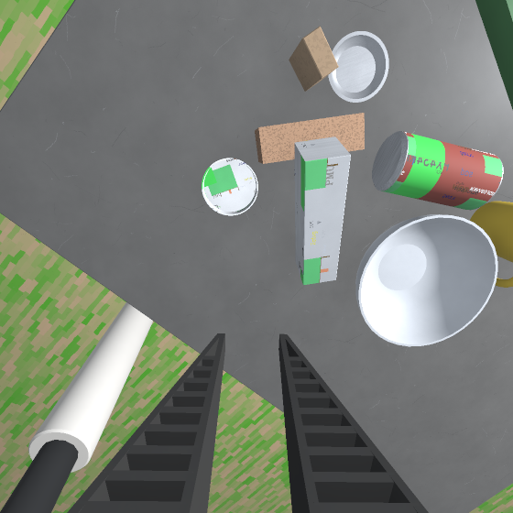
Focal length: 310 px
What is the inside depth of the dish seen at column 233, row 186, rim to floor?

1.6 cm

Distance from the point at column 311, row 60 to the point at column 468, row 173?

20.2 cm

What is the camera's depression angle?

71 deg

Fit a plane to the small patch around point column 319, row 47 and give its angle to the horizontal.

0 deg

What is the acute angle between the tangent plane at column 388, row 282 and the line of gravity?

89 deg

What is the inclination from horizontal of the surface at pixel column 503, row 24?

90 deg

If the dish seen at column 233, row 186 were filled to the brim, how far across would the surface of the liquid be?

6.2 cm

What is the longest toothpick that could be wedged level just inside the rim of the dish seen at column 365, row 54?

6.1 cm

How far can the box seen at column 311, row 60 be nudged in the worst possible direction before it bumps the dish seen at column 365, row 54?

0.8 cm

